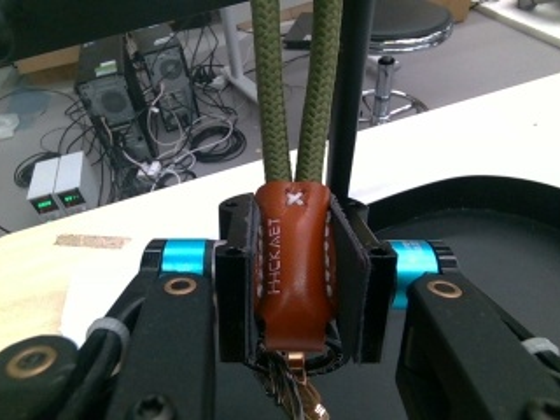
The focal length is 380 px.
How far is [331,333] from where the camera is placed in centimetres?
8.8

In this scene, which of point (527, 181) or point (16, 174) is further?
point (16, 174)

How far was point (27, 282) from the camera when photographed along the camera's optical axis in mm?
281

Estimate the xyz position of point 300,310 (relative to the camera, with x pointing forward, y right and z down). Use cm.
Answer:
(8.7, 0.4, 2.3)

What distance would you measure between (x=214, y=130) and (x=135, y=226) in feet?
4.16

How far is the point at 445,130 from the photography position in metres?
0.37

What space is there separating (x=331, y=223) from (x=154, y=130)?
5.122ft

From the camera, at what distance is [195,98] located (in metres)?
1.51

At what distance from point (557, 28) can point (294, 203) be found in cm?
232.8

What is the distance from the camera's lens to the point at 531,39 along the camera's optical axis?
1880 mm

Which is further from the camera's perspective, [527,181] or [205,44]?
[205,44]

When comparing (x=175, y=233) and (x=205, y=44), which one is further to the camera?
(x=205, y=44)

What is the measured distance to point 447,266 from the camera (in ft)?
0.27

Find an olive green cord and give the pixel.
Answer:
[314, 102]

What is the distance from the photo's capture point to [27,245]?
0.31 m

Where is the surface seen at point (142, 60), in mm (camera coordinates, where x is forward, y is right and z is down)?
(1358, -505, -549)

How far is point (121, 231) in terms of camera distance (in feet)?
1.02

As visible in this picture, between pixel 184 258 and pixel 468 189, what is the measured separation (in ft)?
0.75
